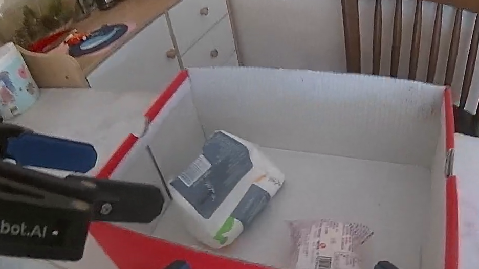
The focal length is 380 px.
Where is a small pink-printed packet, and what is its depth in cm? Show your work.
Pixel: (330, 249)
Opposite edges: (292, 244), (360, 254)
Apparent size = sqrt((360 - 292)^2 + (254 - 244)^2) = 69 px
Real size: about 5.5 cm
Distance = focal length * real size / apparent size = 380 * 5.5 / 69 = 30.3 cm
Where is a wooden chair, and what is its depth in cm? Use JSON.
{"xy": [436, 34], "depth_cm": 89.0}
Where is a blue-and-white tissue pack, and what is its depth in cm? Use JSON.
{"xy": [223, 187], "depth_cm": 35.5}
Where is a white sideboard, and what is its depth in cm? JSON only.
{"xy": [184, 29], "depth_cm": 88.9}
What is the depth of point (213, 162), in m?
0.350
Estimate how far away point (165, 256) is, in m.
0.256
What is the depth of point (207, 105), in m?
0.422
